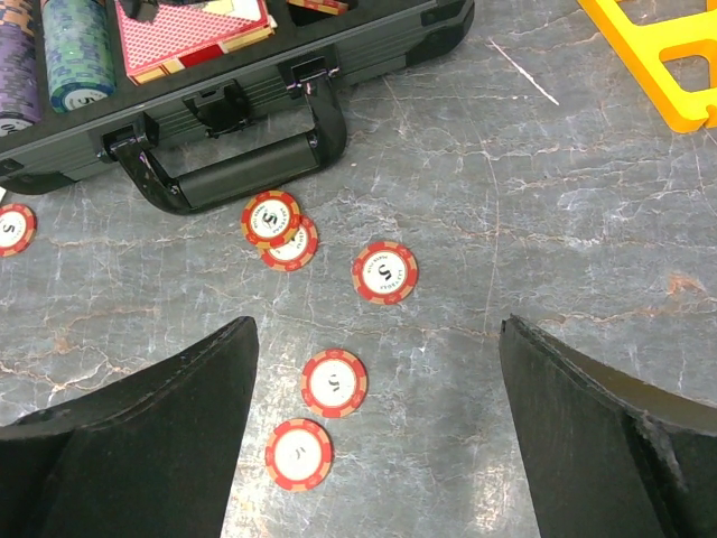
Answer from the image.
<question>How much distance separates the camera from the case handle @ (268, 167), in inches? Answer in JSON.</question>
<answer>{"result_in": 12.1}</answer>
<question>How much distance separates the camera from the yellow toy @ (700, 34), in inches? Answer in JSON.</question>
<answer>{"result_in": 11.6}</answer>
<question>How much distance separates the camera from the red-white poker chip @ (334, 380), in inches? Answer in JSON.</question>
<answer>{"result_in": 11.2}</answer>
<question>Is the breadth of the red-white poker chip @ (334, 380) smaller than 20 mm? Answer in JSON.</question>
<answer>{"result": false}</answer>
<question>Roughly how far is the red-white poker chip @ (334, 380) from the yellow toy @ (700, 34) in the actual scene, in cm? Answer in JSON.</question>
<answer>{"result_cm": 30.6}</answer>
